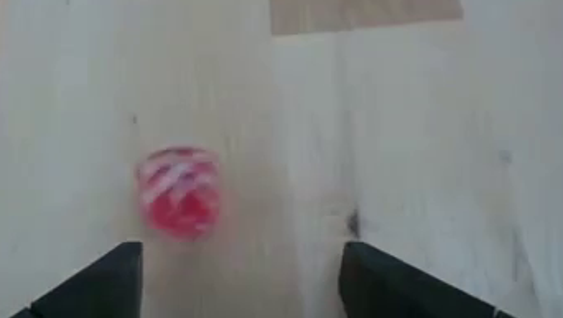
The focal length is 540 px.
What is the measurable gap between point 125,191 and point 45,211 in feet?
0.063

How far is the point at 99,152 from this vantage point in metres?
0.122

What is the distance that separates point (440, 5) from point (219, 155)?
65 millimetres

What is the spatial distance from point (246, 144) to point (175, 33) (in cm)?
3.5

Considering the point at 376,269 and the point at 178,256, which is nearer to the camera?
the point at 376,269

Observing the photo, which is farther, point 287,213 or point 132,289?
point 287,213

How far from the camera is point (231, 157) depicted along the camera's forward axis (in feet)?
0.400

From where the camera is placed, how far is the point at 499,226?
119 mm

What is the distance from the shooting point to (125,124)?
0.407 feet

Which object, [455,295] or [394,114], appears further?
[394,114]

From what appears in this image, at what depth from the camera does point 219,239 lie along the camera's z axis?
0.379ft

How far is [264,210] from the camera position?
0.388 feet

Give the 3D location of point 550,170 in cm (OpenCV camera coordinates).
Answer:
(5.6, 0.3, 12.4)

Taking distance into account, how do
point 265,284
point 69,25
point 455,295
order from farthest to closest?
point 69,25 > point 265,284 > point 455,295

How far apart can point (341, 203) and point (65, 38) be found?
8.0 cm

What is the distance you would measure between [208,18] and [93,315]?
8.7cm

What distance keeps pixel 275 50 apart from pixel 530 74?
0.057 metres

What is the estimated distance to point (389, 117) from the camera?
127 mm

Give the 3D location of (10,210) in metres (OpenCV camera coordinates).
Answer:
(-0.063, 0.012, 0.116)

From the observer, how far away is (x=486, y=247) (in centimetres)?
11.7

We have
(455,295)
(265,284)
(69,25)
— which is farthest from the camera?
(69,25)

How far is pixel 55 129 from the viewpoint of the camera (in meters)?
0.123

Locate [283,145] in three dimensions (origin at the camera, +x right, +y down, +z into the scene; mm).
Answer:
(0, -3, 123)
